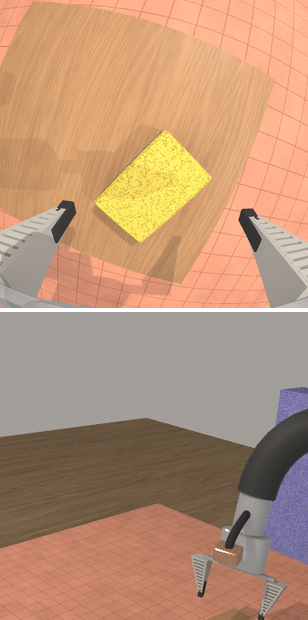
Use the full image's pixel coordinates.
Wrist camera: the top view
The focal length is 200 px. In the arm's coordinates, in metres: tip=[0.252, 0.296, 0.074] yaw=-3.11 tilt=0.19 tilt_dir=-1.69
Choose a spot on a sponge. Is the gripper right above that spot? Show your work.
Sponge: pixel (152, 187)
Spot straight below the gripper: (156, 189)
Offset right in the image ≈ -0.003 m
Offset up in the image ≈ 0.002 m
Image right, in the arm's axes = (cos(yaw), sin(yaw)) = (cos(-3.11), sin(-3.11)) = (-1.000, -0.032)
Image up, in the arm's axes = (-sin(yaw), cos(yaw)) = (0.032, -1.000)
Move = offset right × image right + offset up × image up = -0.003 × (-1.000, -0.032) + 0.002 × (0.032, -1.000) = (0.003, -0.002) m
Target = tip + move = (0.252, 0.296) + (0.003, -0.002) = (0.255, 0.294) m
Length of the move = √(0.003² + (-0.002)²) = 0.004 m
Lined up (within 0.02 m)? 0.004 < 0.02, so yes
